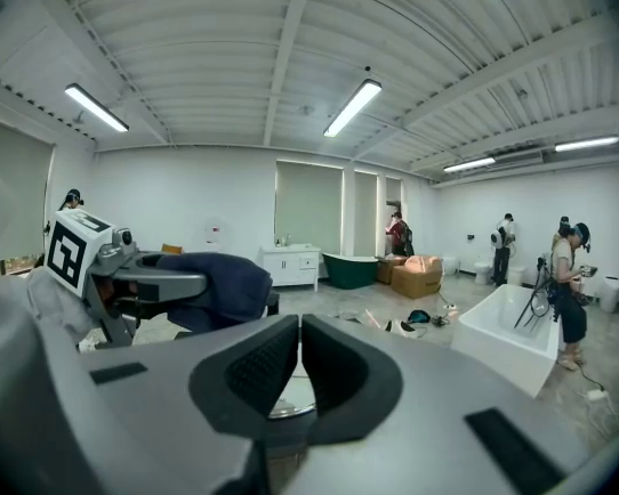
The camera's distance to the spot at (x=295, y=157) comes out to 3.23 metres.
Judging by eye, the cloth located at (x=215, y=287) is 0.18 metres from the camera.
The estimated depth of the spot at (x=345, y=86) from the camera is 1.52 metres.
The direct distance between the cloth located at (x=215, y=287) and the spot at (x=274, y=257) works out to 2.70 metres.
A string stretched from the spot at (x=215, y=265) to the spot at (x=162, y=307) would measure 0.08 metres.
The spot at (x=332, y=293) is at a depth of 3.04 metres.
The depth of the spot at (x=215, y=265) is 0.19 metres.
